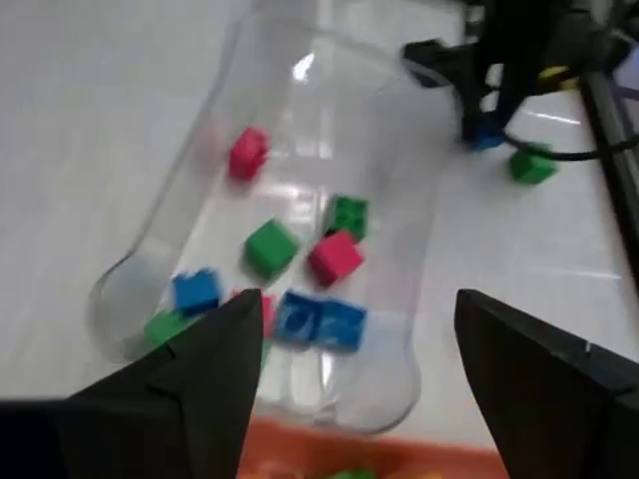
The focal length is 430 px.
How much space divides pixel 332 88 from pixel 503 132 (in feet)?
0.571

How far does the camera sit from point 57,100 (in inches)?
13.82

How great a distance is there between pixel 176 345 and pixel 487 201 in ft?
1.313

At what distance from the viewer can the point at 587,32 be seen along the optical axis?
31.9 centimetres

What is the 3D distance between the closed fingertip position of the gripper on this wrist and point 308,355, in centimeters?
22.4

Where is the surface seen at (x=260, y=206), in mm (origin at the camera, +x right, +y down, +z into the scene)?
(-50, -27, 359)

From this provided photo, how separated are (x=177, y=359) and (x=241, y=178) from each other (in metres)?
0.300

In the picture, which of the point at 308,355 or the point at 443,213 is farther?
the point at 443,213

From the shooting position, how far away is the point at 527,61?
0.343 metres

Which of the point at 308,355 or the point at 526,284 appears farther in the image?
the point at 526,284

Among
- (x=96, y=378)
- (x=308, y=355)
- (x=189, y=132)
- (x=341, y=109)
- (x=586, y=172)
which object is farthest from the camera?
(x=586, y=172)

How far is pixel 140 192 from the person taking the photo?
0.338 m

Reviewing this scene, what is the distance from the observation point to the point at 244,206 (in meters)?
0.356

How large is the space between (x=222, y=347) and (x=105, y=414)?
0.033 m

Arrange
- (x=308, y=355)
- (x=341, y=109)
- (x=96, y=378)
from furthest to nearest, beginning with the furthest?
(x=341, y=109) > (x=308, y=355) > (x=96, y=378)

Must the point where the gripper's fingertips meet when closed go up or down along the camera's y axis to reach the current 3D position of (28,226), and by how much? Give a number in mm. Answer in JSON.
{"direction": "up", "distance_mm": 28}

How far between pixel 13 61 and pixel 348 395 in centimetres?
38.5

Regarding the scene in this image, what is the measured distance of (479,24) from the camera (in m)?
0.370

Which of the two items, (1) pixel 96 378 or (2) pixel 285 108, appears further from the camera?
(2) pixel 285 108

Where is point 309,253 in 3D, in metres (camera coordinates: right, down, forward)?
(-0.008, 0.011, 0.335)

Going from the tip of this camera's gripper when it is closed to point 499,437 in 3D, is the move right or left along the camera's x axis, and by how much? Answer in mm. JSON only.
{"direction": "right", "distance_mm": 26}

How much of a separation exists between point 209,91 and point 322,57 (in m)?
0.126

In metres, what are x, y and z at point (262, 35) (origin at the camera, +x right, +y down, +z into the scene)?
(-0.057, -0.207, 0.434)

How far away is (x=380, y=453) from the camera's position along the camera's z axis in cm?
25.3

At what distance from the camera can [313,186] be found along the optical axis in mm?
379

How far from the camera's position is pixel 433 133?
1.439 feet

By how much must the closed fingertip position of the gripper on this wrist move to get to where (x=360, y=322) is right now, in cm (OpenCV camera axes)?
(2.0, 4.3, 20.9)
